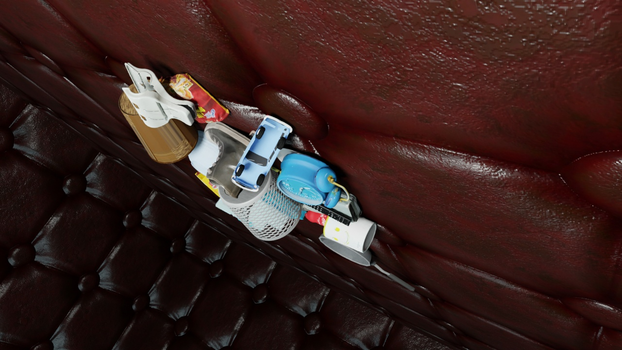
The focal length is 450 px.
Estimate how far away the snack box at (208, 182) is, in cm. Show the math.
Opposite edges: (195, 172), (219, 195)
Physical span ≈ 10.1 cm
Span in pixels = √((219 − 195)² + (195 − 172)²) = 33 px
Depth = focal length × physical span ÷ span in pixels = 450 × 10.1 ÷ 33 = 137.7 cm
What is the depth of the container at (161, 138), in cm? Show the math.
Opposite edges: (118, 105), (196, 143)
Physical span ≈ 20.0 cm
Span in pixels = √((196 − 118)² + (143 − 105)²) = 87 px
Depth = focal length × physical span ÷ span in pixels = 450 × 20.0 ÷ 87 = 103.4 cm
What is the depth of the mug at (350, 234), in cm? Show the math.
Opposite edges: (327, 220), (373, 239)
Physical span ≈ 12.2 cm
Span in pixels = √((373 − 327)² + (239 − 220)²) = 50 px
Depth = focal length × physical span ÷ span in pixels = 450 × 12.2 ÷ 50 = 109.8 cm
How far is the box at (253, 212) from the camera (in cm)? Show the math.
Opposite edges: (219, 188), (288, 233)
Physical span ≈ 24.7 cm
Span in pixels = √((288 − 219)² + (233 − 188)²) = 82 px
Depth = focal length × physical span ÷ span in pixels = 450 × 24.7 ÷ 82 = 135.5 cm
